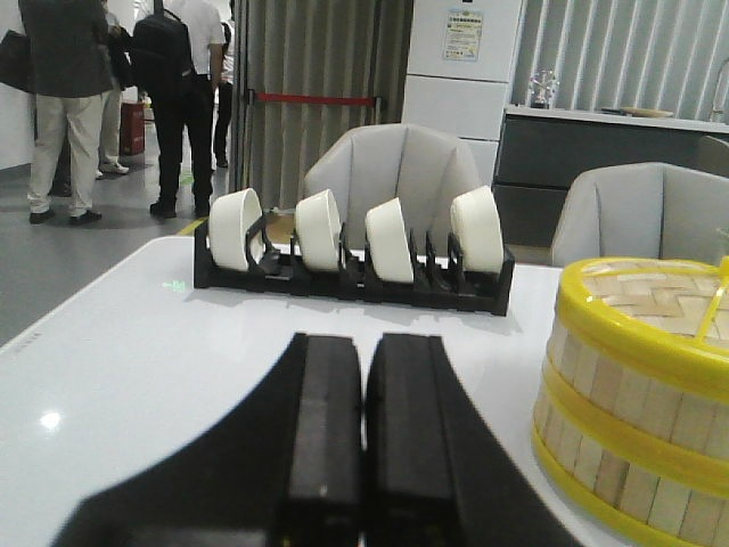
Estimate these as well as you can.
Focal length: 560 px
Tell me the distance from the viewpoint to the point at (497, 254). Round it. About 71 cm from the camera.
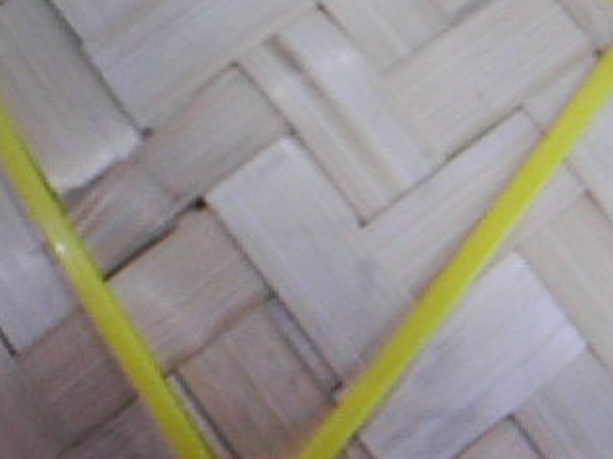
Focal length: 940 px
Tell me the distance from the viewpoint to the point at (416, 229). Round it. About 14 cm from the camera.
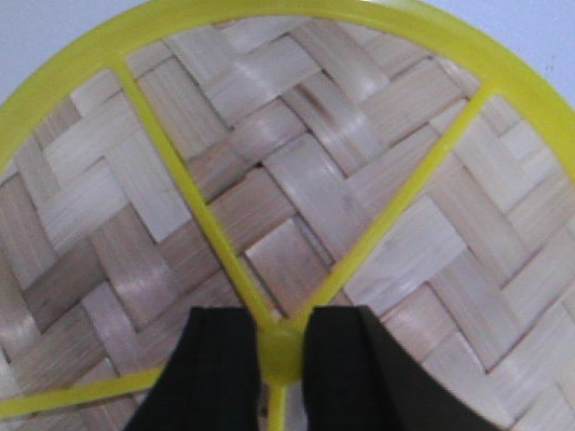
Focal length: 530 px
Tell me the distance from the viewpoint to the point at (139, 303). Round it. About 13 cm from the camera.
